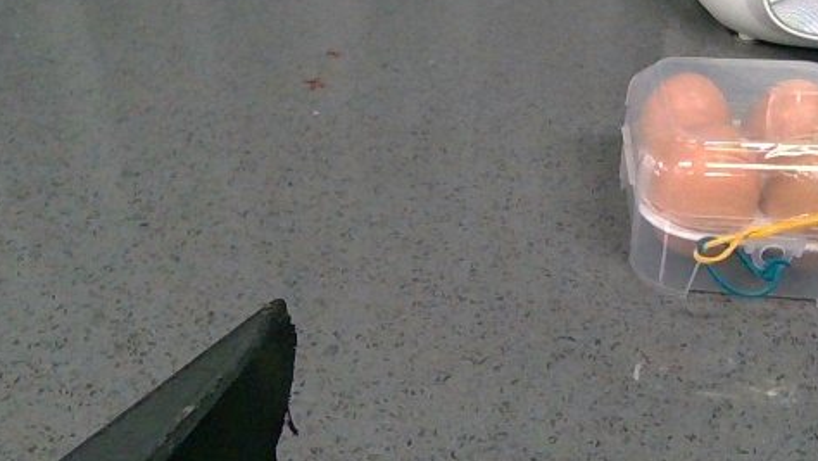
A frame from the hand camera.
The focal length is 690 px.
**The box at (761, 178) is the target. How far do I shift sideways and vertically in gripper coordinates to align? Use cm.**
right: 8.1, down: 5.4

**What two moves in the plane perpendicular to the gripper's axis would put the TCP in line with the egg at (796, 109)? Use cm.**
right: 10.9, down: 4.7

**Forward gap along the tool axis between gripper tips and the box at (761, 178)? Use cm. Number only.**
13.9

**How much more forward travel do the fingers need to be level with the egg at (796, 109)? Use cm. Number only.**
18.4

